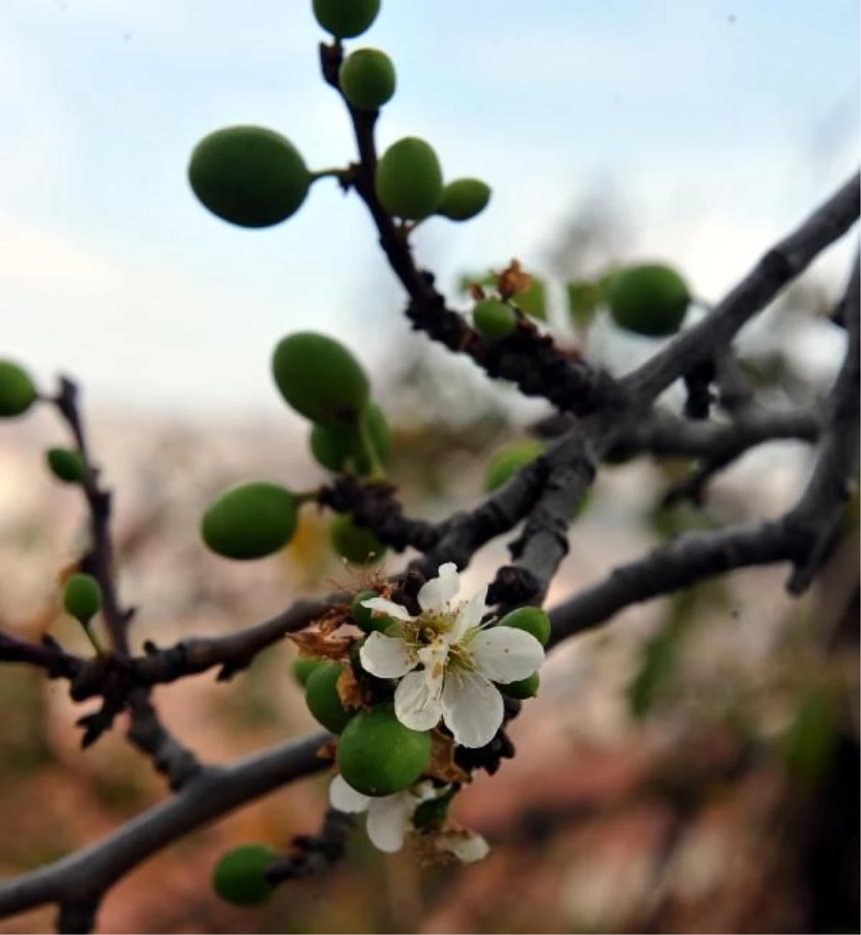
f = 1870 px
1. Tell me how far it is between the white flower petal at (471,708) and the green unripe plum at (249,176). Measure in inches. A rough figure will do. Say it as you would aloud.
four inches
2. How far is pixel (577,611) away from the dried brown flower remnant at (323,644), in inches? A rough figure will do. Say it as you would aloud.
four inches
3. How far does the camera sit from the dried brown flower remnant at (323,644), in inches? A rough figure will do. Say it as you would aloud.
nine inches
4. Between the white flower petal at (471,708) and the green unripe plum at (249,176), which is at greater depth?
the green unripe plum
5. Depth ordering question: the white blossom at (449,660) in front of pixel (412,203) relative to the camera?
yes
6. Camera distance of pixel (377,78), in inches? A rough figure will do. Say it as you would aloud.
eleven inches
7. Camera distance of pixel (651,582), in inches? A rough figure will do. Say it as you would aloud.
thirteen inches
8. Is it more than 30 inches from the camera to pixel (577,611)?
no
